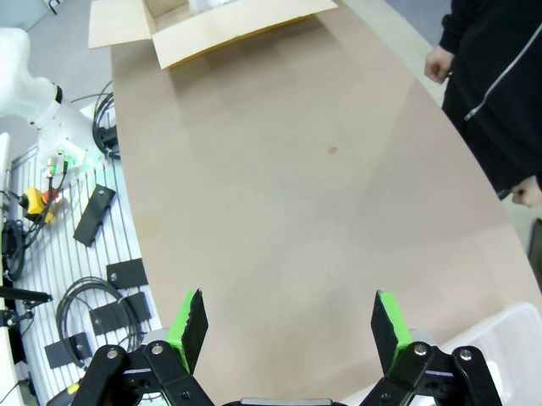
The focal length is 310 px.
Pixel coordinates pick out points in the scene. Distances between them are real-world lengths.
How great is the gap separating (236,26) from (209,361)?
0.552 m

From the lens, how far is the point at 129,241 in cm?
63.6

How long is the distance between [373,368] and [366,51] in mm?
592

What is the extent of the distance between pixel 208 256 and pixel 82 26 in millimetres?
3080

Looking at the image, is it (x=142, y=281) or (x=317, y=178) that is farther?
(x=142, y=281)

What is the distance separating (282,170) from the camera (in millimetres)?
491

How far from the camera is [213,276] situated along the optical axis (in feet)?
1.465

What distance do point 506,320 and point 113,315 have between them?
743 mm

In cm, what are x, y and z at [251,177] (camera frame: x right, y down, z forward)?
(-3.2, -5.2, 49.3)

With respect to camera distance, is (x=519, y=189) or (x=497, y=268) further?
(x=519, y=189)

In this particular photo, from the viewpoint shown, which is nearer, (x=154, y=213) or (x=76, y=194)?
(x=154, y=213)

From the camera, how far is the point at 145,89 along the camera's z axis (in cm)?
59.0

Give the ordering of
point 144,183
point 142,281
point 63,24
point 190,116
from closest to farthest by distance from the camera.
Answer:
point 144,183, point 190,116, point 142,281, point 63,24

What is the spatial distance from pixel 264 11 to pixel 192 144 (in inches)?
11.15

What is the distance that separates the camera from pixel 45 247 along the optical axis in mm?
655

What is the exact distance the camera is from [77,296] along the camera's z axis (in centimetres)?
59.6

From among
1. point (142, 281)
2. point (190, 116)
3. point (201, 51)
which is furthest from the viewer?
point (142, 281)

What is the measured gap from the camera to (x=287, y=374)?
0.389 metres

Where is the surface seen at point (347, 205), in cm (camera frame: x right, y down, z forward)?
(11.8, -0.6, 46.0)

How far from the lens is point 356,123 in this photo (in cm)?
50.6

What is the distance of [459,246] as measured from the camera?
0.418 m

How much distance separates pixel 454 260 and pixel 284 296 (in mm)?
269

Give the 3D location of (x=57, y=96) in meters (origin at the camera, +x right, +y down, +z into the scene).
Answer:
(-0.501, -0.267, 0.559)
